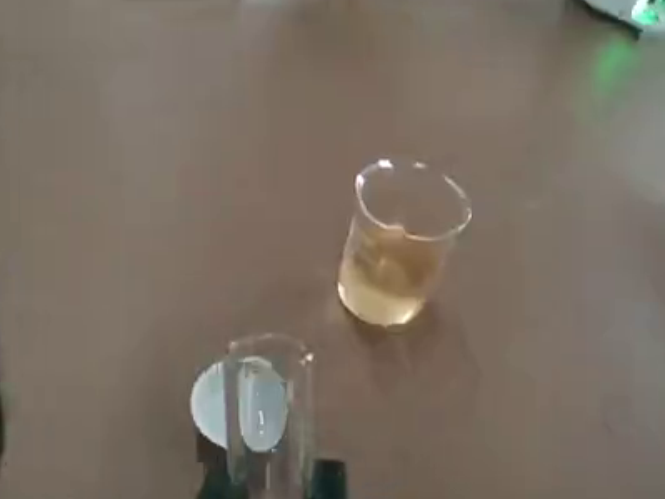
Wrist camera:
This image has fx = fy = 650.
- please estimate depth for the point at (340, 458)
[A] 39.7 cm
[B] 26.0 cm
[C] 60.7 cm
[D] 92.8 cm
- A
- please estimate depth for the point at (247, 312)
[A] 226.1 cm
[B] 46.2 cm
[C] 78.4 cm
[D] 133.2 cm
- B
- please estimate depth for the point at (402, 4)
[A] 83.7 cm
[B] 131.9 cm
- A
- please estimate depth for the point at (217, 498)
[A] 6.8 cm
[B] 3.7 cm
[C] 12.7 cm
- C
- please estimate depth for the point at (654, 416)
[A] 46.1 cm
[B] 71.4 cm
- A
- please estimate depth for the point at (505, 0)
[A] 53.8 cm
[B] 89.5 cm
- B
